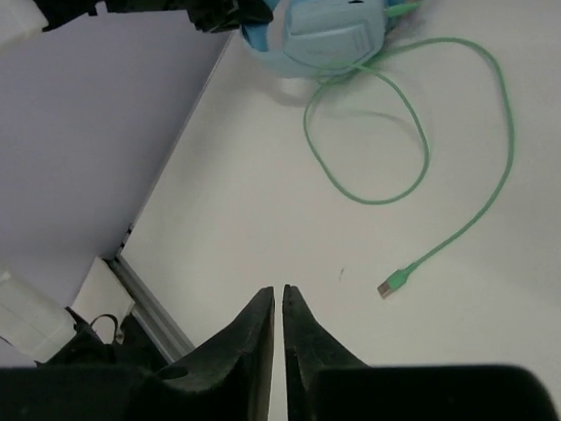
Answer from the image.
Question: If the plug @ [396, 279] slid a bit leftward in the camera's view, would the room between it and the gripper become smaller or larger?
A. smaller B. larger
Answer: A

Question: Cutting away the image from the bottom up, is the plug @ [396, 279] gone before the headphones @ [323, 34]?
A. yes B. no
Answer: A

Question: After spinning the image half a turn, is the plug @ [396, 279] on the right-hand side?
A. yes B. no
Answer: B

